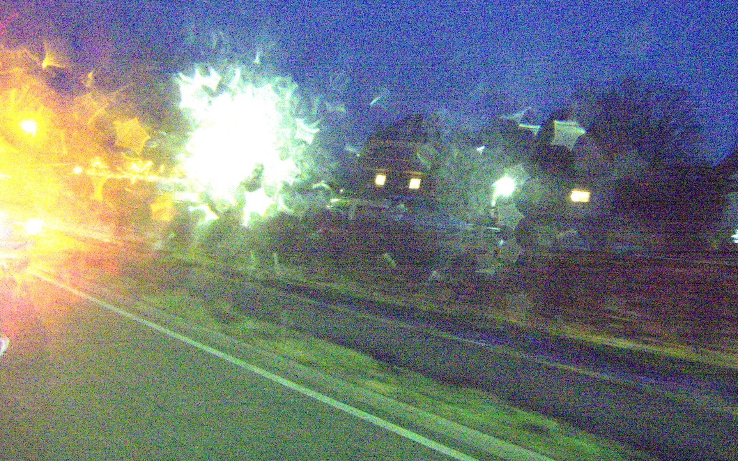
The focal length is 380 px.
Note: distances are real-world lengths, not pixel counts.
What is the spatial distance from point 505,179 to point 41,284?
40.9 meters

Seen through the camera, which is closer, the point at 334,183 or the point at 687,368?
the point at 687,368

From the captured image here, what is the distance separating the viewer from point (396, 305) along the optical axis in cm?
1203

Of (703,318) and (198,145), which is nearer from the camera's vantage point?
(703,318)

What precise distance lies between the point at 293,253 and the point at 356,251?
2281mm

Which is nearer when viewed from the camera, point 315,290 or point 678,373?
point 678,373

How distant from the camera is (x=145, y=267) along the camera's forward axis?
10185mm

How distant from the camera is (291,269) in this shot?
13265 millimetres

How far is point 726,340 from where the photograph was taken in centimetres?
981

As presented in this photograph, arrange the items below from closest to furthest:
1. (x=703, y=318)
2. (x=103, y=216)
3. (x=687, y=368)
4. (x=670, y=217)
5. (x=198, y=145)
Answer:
(x=687, y=368)
(x=703, y=318)
(x=103, y=216)
(x=670, y=217)
(x=198, y=145)

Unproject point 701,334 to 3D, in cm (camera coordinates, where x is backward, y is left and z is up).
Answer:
(-1000, -871, -264)

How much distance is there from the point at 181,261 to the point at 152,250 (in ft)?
4.69

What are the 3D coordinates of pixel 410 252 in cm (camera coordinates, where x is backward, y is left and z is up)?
(-1233, -133, -68)

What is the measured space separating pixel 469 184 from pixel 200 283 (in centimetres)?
6461

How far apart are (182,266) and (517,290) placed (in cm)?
1033

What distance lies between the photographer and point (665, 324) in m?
10.2

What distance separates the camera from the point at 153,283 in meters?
7.34

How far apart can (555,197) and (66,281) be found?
31250mm

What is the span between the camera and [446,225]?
15935mm

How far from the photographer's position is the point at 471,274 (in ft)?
38.5

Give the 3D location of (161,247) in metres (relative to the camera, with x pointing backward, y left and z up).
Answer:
(-14.74, 7.93, -0.62)

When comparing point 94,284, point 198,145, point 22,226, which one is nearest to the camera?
point 22,226

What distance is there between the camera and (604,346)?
34.0ft
